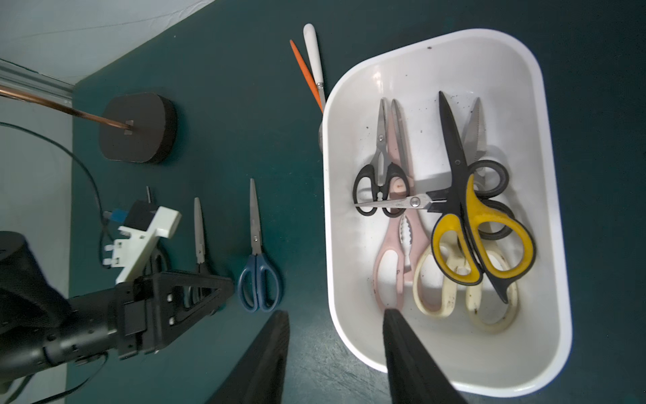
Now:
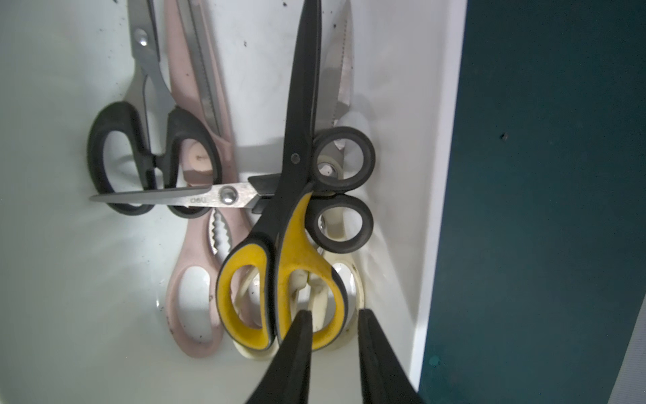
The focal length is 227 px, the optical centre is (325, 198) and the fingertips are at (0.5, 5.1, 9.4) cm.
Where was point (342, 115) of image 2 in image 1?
[481, 156]
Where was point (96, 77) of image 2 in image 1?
[356, 158]
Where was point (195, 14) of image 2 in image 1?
[399, 124]
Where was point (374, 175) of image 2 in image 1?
[509, 187]
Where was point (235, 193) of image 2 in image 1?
[419, 200]
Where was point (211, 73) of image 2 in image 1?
[405, 147]
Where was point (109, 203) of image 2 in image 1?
[357, 207]
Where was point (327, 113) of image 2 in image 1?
[470, 157]
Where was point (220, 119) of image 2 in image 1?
[408, 167]
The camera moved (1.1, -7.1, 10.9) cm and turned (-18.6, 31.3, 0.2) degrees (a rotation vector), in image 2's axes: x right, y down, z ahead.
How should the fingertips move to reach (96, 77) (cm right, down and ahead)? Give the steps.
In image 1: (356, 158)
Lens distortion: small
Without the rotation = (356, 158) rotated by (18.6, -31.3, -0.2) degrees = (220, 65)
Shift in x = 220 − 96 = 124 px
Pixels from centre = 220 − 325 = -105 px
Depth = (focal length × move right − pixels from centre × move ahead) / shift = (227 × 1.1 − (-105) × 10.9) / 124 = (249.7 − (-1144.5)) / 124 = 1394.2 / 124 = 11.2 cm
Right of the camera ≈ -11.4 cm
Down from the camera ≈ -5.6 cm
From the fingertips = (right, down, depth) − fingertips = (-11.4, -5.6, 11.2) − (0.5, 5.1, 9.4) = (-11.9, -10.7, 1.8) cm
Between the fingers? no
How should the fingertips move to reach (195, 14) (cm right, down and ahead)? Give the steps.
In image 1: (399, 124)
Lens distortion: small
Without the rotation = (399, 124) rotated by (18.6, -31.3, -0.2) degrees = (272, 31)
Shift in x = 272 − 195 = 77 px
Pixels from centre = 272 − 325 = -53 px
Depth = (focal length × move right − pixels from centre × move ahead) / shift = (227 × 1.1 − (-53) × 10.9) / 77 = (249.7 − (-577.7)) / 77 = 827.4 / 77 = 10.7 cm
Right of the camera ≈ -6.2 cm
Down from the camera ≈ -8.1 cm
From the fingertips = (right, down, depth) − fingertips = (-6.2, -8.1, 10.7) − (0.5, 5.1, 9.4) = (-6.7, -13.2, 1.3) cm
Between the fingers? no
